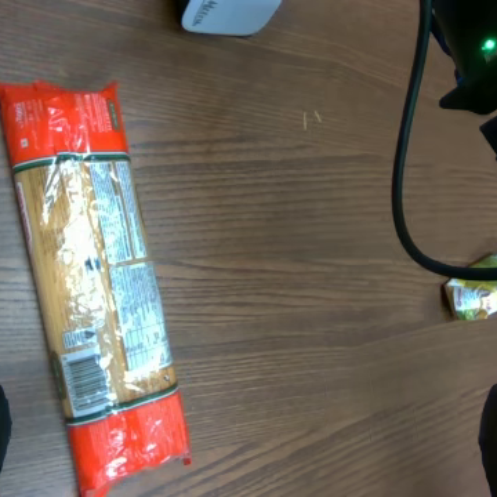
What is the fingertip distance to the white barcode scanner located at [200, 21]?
15.2 in.

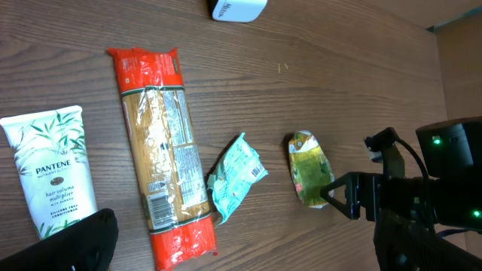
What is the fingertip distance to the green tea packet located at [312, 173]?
14.0 in.

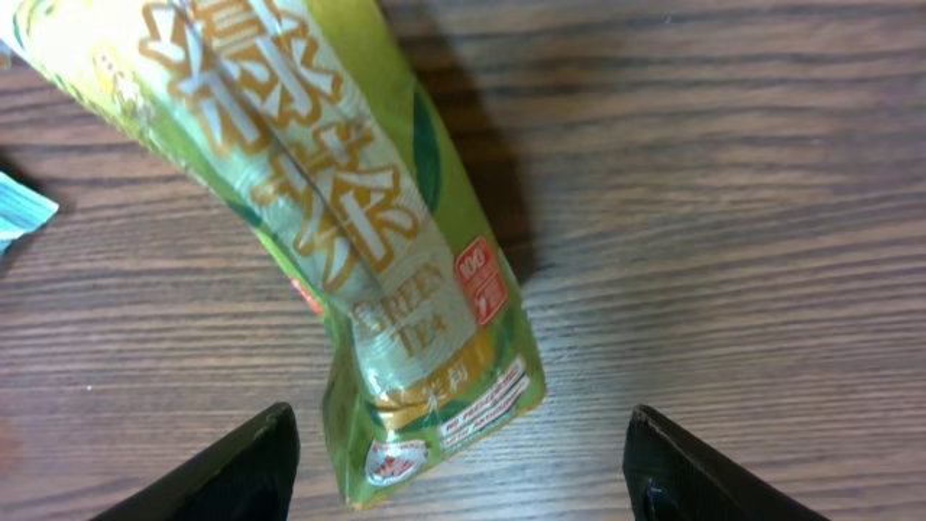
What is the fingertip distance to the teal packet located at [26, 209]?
5.3 in.

